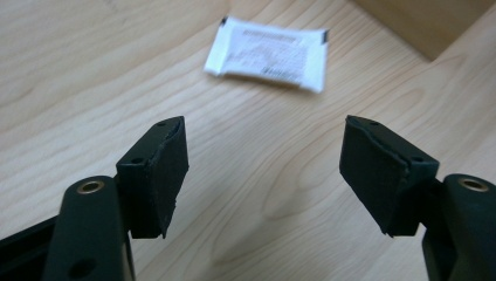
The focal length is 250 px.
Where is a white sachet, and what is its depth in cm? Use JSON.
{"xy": [266, 55], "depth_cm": 14.8}
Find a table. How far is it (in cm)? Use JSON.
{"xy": [88, 70], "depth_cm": 14.4}
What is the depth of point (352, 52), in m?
0.17
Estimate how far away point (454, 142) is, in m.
0.14
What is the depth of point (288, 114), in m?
0.14
